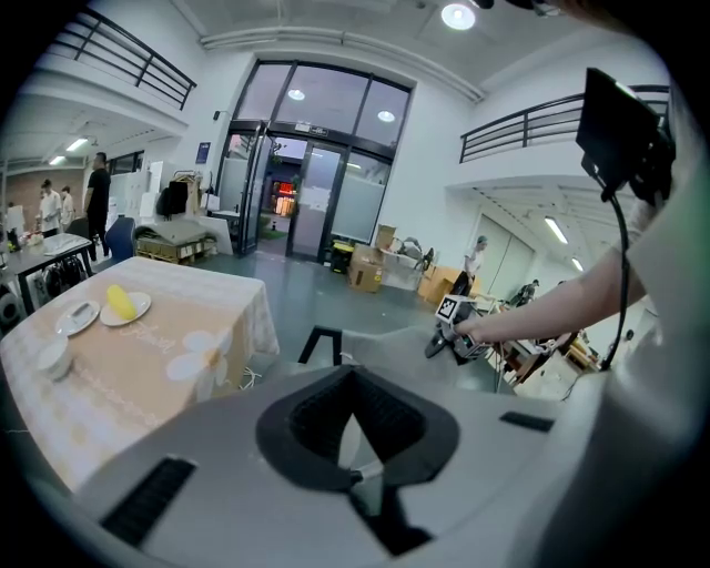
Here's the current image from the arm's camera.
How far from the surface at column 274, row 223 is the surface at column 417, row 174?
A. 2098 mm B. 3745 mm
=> B
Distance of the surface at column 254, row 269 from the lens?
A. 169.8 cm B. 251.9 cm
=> B
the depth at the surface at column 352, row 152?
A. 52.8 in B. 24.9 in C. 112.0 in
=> C
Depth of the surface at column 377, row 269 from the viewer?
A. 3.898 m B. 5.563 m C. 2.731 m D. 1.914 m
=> C
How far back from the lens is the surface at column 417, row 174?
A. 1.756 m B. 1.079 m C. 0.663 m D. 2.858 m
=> D
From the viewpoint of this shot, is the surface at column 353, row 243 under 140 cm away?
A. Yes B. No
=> B
